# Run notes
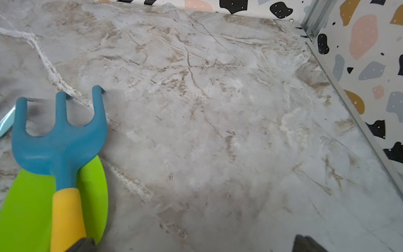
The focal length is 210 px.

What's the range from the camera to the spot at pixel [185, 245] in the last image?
I'd say 15.7 cm.

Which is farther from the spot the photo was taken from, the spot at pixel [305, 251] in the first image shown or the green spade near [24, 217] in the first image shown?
the green spade near [24, 217] in the first image shown

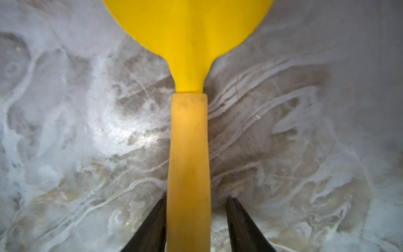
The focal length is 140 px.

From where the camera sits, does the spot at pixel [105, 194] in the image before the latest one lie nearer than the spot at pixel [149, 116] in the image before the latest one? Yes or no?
yes

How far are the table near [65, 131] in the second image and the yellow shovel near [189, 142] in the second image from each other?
The distance is about 7.2 cm.

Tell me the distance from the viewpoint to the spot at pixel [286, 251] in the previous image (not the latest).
It's about 16.5 cm away.

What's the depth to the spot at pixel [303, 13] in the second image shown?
Looks like 6.6 cm.

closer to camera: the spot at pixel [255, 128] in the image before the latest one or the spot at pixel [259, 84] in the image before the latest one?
The spot at pixel [255, 128] in the image before the latest one is nearer.

